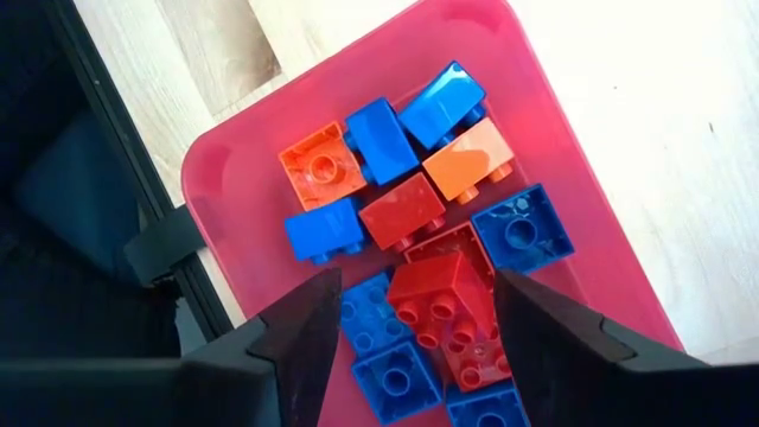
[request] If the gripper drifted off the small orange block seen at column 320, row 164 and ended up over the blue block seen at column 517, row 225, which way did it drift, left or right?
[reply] right
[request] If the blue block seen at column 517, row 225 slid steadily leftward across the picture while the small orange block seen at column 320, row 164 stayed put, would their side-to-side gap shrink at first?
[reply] yes
